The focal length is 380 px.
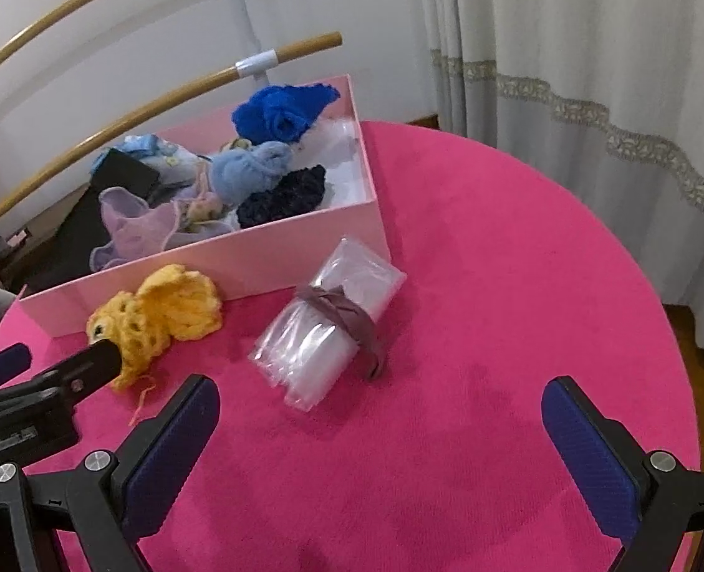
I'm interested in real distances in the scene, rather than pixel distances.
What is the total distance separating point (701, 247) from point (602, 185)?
13.27 inches

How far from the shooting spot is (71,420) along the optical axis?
0.097 metres

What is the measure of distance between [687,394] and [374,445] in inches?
6.09

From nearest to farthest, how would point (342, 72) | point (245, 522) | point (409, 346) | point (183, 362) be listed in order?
point (245, 522) < point (409, 346) < point (183, 362) < point (342, 72)

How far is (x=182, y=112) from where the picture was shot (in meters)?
1.333

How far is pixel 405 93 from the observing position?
1.697 metres

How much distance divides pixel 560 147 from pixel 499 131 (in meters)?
0.287

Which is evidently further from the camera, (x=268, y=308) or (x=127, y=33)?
(x=127, y=33)

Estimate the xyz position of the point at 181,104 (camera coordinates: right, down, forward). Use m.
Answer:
(-0.694, -0.711, 1.309)

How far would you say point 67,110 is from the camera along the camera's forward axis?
110.2 centimetres

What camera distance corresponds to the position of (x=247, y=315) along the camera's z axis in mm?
222

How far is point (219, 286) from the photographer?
0.221 metres

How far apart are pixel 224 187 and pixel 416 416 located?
205 mm

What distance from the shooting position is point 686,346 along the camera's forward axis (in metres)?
0.784

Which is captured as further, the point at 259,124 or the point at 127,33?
the point at 127,33

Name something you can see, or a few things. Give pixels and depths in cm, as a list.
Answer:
- banded plastic bags (330, 329): 17.3 cm

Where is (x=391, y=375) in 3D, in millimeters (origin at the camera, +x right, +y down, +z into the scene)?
(19, 43, 179)

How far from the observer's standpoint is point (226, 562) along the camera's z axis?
5.13 inches
